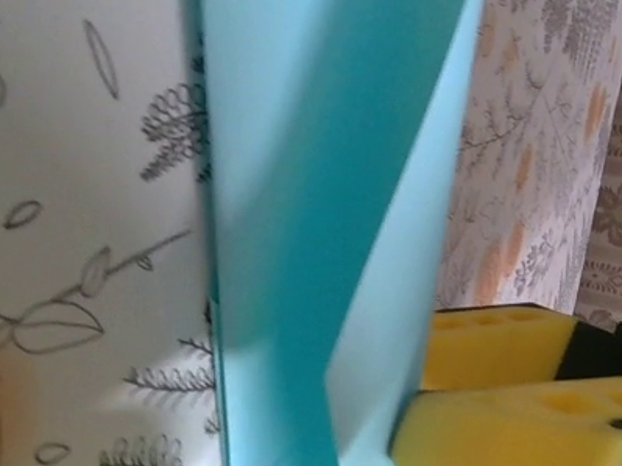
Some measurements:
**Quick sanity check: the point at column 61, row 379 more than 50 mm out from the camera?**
Yes.

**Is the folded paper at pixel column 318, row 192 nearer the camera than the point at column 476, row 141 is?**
Yes.

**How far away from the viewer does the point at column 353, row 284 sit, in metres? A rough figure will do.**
0.11 m, roughly.

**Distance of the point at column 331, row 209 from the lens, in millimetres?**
That's 107 mm.

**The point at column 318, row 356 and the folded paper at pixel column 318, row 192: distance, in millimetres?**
29 mm or so.

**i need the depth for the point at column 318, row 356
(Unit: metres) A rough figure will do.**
Approximately 0.11 m.

